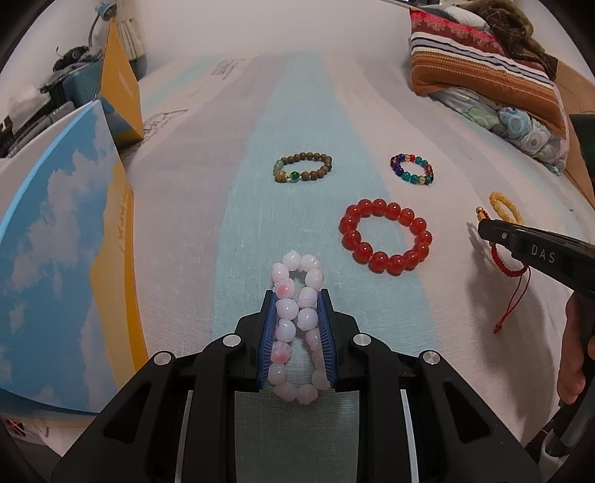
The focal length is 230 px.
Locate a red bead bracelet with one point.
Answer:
(386, 234)

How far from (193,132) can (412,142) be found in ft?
1.12

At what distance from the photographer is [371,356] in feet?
0.22

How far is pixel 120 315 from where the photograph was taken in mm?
100

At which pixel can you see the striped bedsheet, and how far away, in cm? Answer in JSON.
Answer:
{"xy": [316, 111], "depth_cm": 36.2}

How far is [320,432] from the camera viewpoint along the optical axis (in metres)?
0.09

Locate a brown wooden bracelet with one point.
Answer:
(303,167)

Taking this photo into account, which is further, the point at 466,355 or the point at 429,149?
the point at 429,149

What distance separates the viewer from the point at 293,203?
7.55 inches

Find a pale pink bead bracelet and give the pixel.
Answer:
(297,290)

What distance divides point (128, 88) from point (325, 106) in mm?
354

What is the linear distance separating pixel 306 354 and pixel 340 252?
0.250 feet

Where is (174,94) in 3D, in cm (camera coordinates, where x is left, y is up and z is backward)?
(35.9, 44.8, -50.4)

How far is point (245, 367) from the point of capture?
67mm

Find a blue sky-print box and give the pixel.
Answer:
(55, 242)

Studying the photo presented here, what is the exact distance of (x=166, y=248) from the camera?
0.16m

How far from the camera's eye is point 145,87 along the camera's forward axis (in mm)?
578

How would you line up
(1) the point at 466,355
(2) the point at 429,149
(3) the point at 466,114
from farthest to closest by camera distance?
1. (3) the point at 466,114
2. (2) the point at 429,149
3. (1) the point at 466,355

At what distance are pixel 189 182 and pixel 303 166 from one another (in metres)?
0.12

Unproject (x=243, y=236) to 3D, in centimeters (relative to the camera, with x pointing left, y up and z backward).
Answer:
(3.9, 0.6, -16.9)

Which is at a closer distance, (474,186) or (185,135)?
(474,186)

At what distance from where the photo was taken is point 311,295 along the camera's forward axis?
4.93 inches
